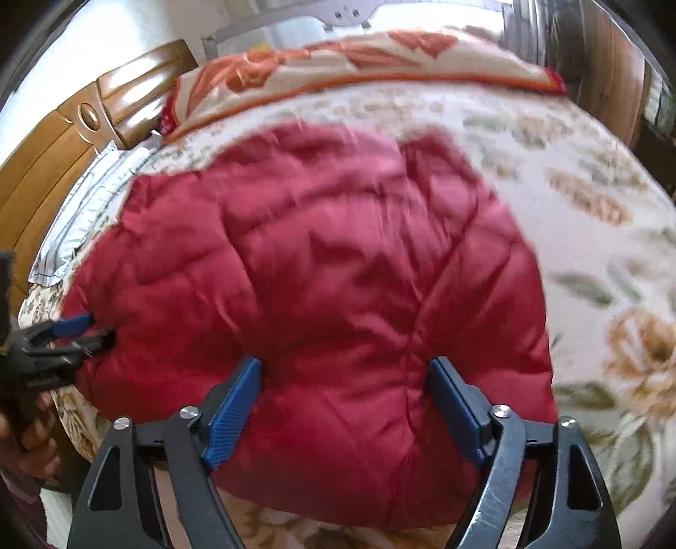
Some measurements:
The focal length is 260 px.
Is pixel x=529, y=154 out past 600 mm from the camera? No.
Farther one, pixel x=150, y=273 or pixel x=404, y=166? In this photo, of pixel x=150, y=273 and pixel x=404, y=166, the more distant one is pixel x=404, y=166.
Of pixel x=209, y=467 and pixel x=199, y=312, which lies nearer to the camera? Between pixel x=209, y=467 and pixel x=199, y=312, the lens is nearest to pixel x=209, y=467.
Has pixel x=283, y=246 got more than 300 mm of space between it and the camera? No.
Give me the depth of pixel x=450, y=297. Seen from the camera, pixel x=450, y=297 lies at a depth of 119 mm.
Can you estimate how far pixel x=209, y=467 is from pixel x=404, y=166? The estimated distance from pixel x=209, y=467 to pixel x=404, y=166 is 209 mm.
